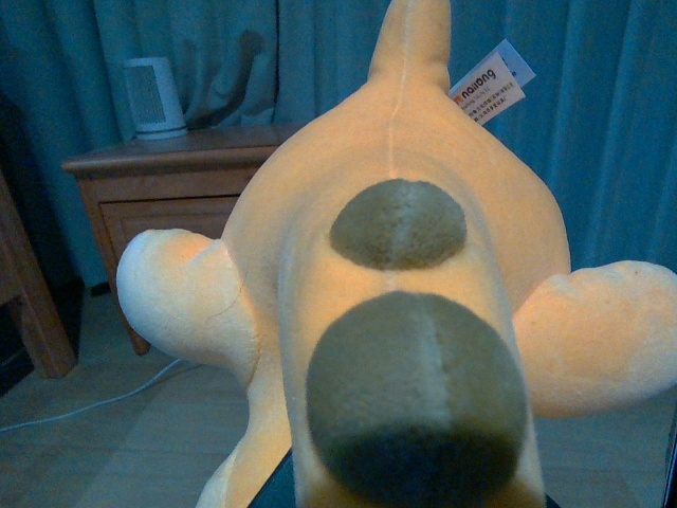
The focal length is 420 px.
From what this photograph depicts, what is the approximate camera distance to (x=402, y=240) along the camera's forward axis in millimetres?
63

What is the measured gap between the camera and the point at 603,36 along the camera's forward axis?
0.887 meters

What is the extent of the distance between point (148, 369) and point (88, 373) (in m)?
0.158

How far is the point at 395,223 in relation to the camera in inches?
2.48

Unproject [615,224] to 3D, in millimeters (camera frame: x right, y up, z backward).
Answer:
(686, 84, -1036)

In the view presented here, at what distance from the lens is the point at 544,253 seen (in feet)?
0.391

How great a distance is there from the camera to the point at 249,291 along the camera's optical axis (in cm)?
12.2

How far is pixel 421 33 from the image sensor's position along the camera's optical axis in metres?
0.141

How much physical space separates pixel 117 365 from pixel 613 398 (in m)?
1.150

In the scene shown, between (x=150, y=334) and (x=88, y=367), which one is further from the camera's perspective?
(x=88, y=367)

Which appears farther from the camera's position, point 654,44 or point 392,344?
point 654,44

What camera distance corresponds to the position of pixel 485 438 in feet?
0.173

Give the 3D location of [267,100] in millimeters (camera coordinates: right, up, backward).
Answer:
(-184, 408, -1079)

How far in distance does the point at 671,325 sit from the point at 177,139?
3.365 feet

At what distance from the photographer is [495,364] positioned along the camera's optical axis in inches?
2.39

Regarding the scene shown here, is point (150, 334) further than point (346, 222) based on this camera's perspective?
Yes

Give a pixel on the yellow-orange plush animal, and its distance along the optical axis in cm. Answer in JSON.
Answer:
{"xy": [401, 316], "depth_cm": 6.1}

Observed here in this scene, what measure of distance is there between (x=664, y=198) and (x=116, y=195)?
48.83 inches
